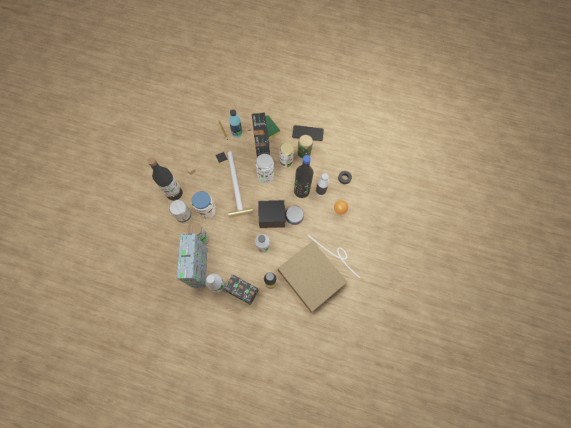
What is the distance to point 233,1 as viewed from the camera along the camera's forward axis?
2.008m

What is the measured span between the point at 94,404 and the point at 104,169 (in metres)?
1.011

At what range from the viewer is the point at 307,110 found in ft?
5.662

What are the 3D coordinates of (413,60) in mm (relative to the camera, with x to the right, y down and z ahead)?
(736, -880, 1866)

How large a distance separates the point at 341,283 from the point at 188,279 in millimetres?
614

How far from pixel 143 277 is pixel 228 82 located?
1.109m

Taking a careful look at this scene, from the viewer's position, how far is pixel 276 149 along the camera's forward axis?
1.635m

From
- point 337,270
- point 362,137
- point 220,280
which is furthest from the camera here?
point 362,137

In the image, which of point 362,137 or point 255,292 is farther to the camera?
point 362,137

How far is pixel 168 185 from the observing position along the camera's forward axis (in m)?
1.387

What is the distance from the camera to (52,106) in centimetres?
169.9

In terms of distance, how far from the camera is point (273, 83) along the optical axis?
1.786 metres

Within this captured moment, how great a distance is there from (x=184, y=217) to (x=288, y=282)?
535mm

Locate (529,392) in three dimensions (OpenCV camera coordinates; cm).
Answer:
(95.3, 69.7, 126.5)

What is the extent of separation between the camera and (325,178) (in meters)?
1.408

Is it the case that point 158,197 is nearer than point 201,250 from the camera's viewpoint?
No

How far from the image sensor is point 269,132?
1.638 metres
